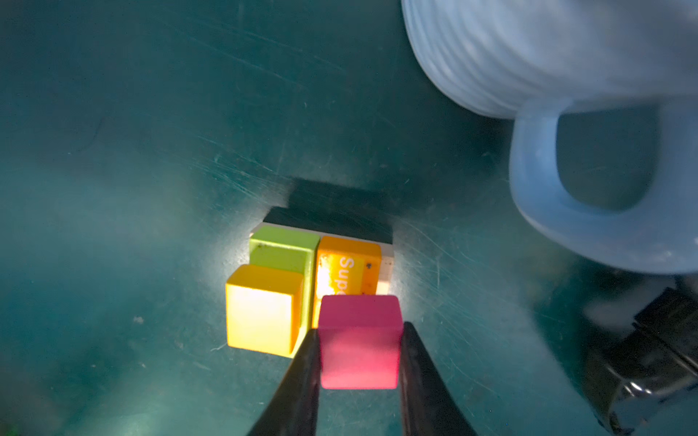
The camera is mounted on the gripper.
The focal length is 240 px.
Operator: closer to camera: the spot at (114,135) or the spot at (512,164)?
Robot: Looks like the spot at (512,164).
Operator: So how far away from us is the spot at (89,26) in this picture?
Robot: Around 0.118 meters.
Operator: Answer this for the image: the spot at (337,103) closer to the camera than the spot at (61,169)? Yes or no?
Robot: Yes
